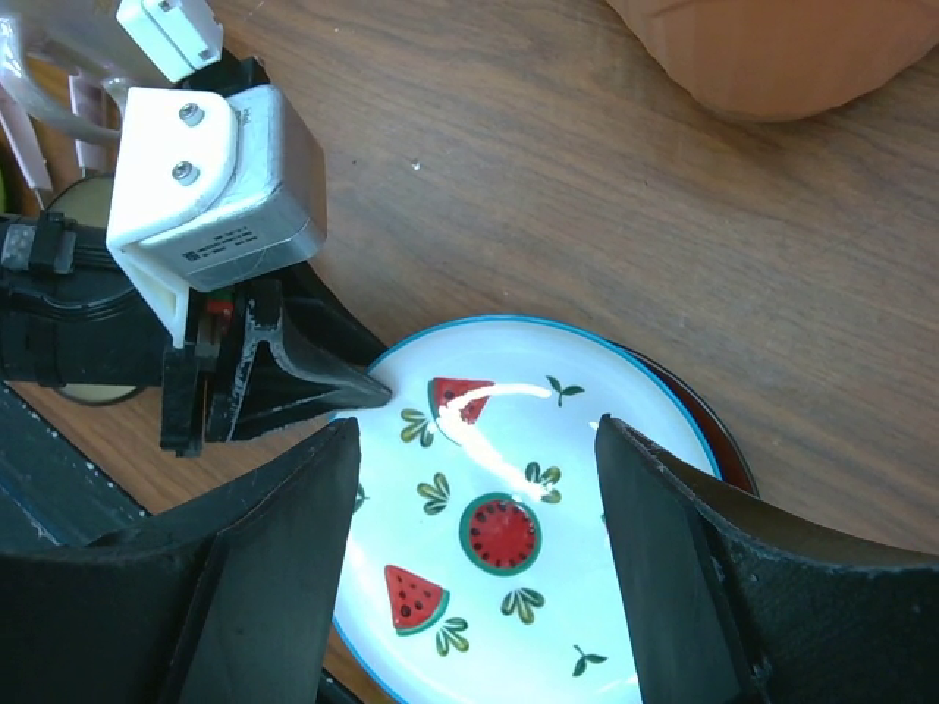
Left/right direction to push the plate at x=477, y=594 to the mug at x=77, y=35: left.
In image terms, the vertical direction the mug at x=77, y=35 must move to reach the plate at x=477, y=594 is down.
